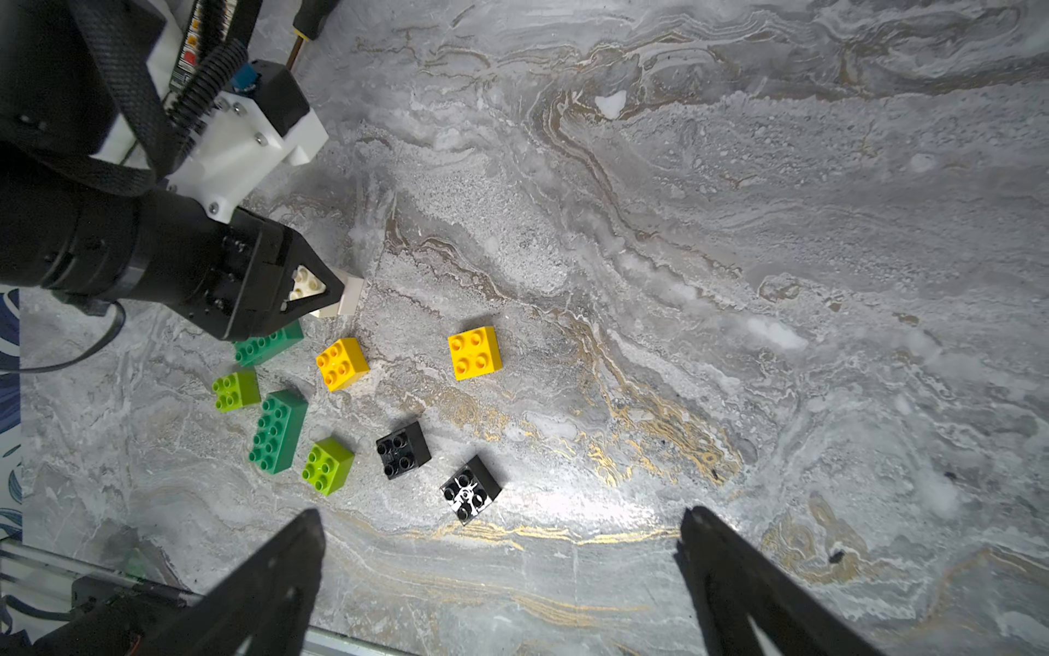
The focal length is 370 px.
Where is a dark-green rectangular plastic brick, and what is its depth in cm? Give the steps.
Pixel: (257, 349)
Edge pixels: (235, 357), (302, 333)
Size in pixels = √((302 - 235)² + (357 - 333)²) = 71 px
Physical size ≈ 6.7 cm
Depth = focal length · physical size / size in pixels = 370 · 6.7 / 71 = 34.9 cm
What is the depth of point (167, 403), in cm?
40.7
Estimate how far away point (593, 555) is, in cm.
26.2
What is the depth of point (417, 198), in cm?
31.3
